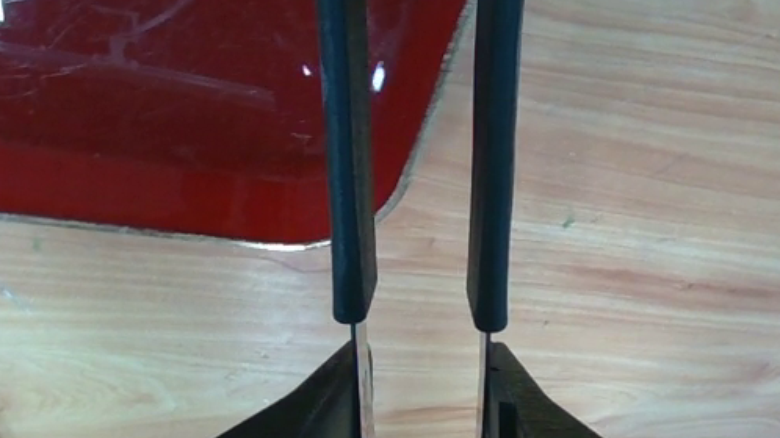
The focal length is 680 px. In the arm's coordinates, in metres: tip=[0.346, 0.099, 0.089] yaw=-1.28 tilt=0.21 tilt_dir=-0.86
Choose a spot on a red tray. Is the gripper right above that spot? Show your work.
Red tray: pixel (115, 108)
Spot straight below the gripper: (388, 175)
Error right in the picture: about -0.066 m
Error up in the picture: about 0.032 m
Picture right, in the arm's axes = (cos(yaw), sin(yaw)) = (cos(-1.28), sin(-1.28)) = (0.287, -0.958)
Picture up, in the arm's axes = (-sin(yaw), cos(yaw)) = (0.958, 0.287)
Move = error right * picture right + error up * picture up = -0.066 * (0.287, -0.958) + 0.032 * (0.958, 0.287) = (0.012, 0.072) m
Goal = tip + move = (0.346, 0.099) + (0.012, 0.072) = (0.358, 0.171) m
Length of the move = sqrt(0.012^2 + 0.072^2) = 0.073 m
Lined up (within 0.02 m)? 0.073 >= 0.02, so no
